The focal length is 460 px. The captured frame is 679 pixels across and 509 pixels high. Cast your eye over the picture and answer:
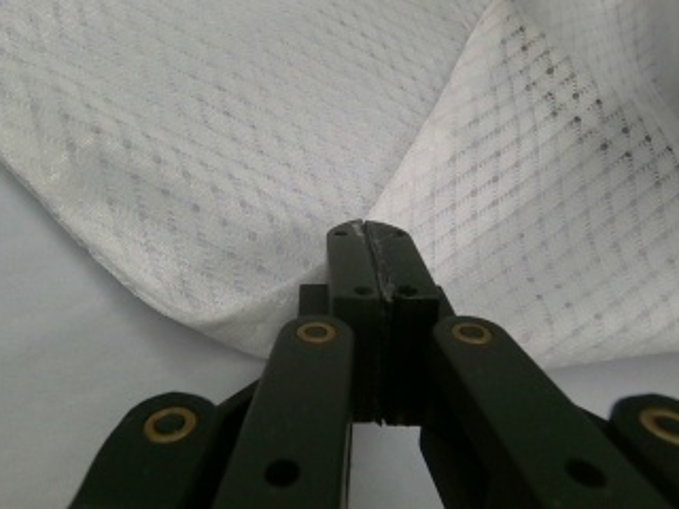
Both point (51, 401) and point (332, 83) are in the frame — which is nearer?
point (51, 401)

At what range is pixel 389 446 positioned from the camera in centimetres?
10.2

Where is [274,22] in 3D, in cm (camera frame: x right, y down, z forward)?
(-1.9, -6.9, 13.5)

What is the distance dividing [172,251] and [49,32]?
0.065 meters

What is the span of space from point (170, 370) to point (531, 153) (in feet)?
0.395

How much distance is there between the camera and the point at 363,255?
0.297 feet

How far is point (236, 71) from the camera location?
4.91 inches

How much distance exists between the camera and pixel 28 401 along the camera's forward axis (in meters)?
0.082

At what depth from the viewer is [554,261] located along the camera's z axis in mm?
129

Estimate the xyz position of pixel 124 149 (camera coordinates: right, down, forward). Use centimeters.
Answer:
(-5.0, -2.5, 10.5)

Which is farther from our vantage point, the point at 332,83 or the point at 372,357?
the point at 332,83

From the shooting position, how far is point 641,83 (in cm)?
18.6

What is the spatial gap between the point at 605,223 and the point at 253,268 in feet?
0.347

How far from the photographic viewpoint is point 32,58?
0.346 feet

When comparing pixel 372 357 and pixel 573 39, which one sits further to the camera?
pixel 573 39

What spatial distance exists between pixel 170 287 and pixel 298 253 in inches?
1.20

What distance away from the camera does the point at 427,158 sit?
0.427 feet
